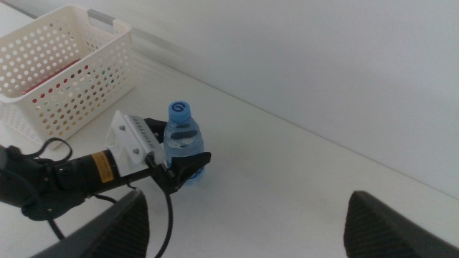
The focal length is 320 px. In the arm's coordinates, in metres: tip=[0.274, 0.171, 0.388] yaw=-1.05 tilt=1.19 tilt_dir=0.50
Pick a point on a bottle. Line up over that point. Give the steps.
Bottle: at (183, 143)
Where the gripper would land: below the image
Offset right in the image: about -0.065 m
Offset up in the image: about 0.281 m
Image right, in the arm's axes = (cos(yaw), sin(yaw)) = (cos(-1.05), sin(-1.05)) = (0.498, -0.867)
Image up, in the arm's axes = (-sin(yaw), cos(yaw)) = (0.867, 0.498)
Move = offset right * image right + offset up * image up = -0.065 * (0.498, -0.867) + 0.281 * (0.867, 0.498) = (0.211, 0.196) m
New position = tip + move = (0.274, 0.171) + (0.211, 0.196) = (0.485, 0.367) m
Distance to move = sqrt(0.211^2 + 0.196^2) = 0.288 m
Lined up before moving (within 0.02 m)? 0.288 >= 0.02, so no
